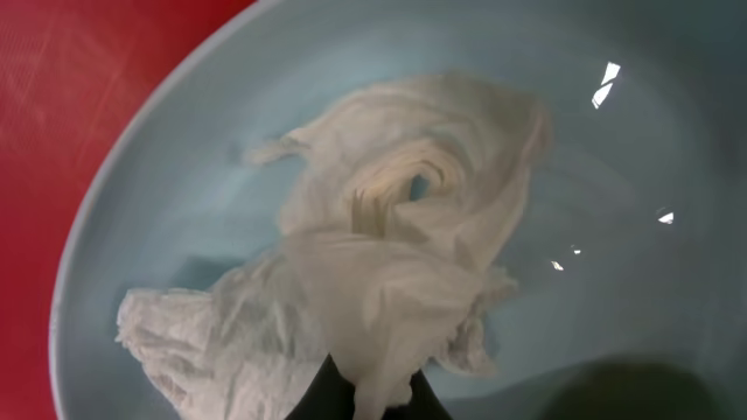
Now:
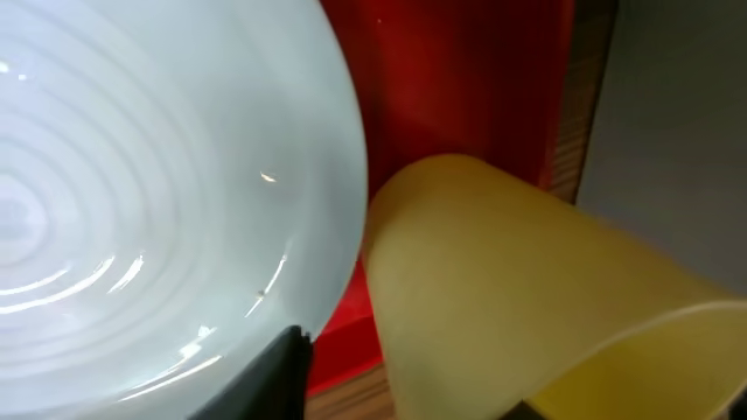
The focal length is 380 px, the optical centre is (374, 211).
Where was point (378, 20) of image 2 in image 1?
out of view
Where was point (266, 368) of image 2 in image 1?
on the gripper
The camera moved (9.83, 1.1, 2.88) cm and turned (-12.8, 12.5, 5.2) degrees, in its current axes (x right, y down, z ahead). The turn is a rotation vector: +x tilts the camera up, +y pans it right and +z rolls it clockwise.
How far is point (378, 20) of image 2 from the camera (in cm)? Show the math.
Match in image 1: out of view, so can't triangulate
Depth by eye ≈ 9.9 cm
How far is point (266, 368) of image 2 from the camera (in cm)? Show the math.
Match in image 1: it moves with the camera, so can't triangulate
Depth by eye ≈ 7.0 cm
